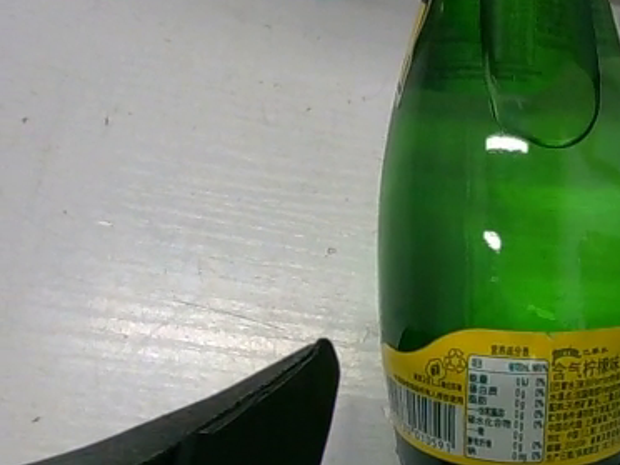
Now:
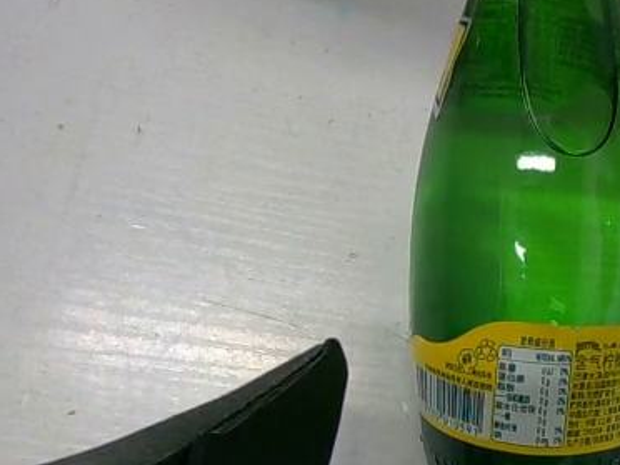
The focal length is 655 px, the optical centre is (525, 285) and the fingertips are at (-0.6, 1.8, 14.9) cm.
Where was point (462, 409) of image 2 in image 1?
[433, 423]
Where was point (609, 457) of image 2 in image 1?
out of view
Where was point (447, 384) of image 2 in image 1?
[416, 396]
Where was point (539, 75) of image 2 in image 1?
[512, 55]
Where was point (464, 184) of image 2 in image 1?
[430, 178]
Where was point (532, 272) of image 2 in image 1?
[504, 274]
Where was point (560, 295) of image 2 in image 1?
[536, 299]
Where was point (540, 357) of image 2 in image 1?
[514, 367]
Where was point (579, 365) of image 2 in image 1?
[556, 375]
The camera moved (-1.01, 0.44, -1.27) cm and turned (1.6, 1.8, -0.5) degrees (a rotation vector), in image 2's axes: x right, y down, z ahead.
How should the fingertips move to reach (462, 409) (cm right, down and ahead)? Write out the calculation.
In image 1: (433, 423)
Lens distortion: small
With the camera's turn undone = (433, 423) rotated by (-1.6, -1.8, 0.5) degrees = (410, 442)
Parallax in x = 410 - 462 = -52 px
Pixels from centre = 410 - 525 = -115 px
Depth = (focal length * move right - pixels from centre * move ahead) / parallax = (655 * (-1.01) - (-115) * (-1.27)) / (-52) = (-661.55 - 146.05) / (-52) = -807.6 / (-52) = 15.5 cm
Right of the camera = (x - centre x) * depth / focal length = (462 - 525) * 15.5 / 655 = -1.5 cm
Down from the camera = (y - centre y) * depth / focal length = (409 - 285) * 15.5 / 655 = 2.9 cm
From the fingertips = (right, down, depth) - fingertips = (-1.5, 2.9, 15.5) - (-0.6, 1.8, 14.9) = (-0.9, 1.1, 0.6) cm
Would the fingertips close on that exact spot? maybe
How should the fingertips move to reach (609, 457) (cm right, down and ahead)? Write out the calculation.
In image 1: out of view, so can't triangulate
Depth by eye ≈ 15.8 cm
Right of the camera = (x - centre x) * depth / focal length = (609 - 525) * 15.8 / 655 = 2.0 cm
Down from the camera = (y - centre y) * depth / focal length = (457 - 285) * 15.8 / 655 = 4.1 cm
From the fingertips = (right, down, depth) - fingertips = (2.0, 4.1, 15.8) - (-0.6, 1.8, 14.9) = (2.6, 2.3, 0.9) cm
Would the fingertips close on that exact spot? no
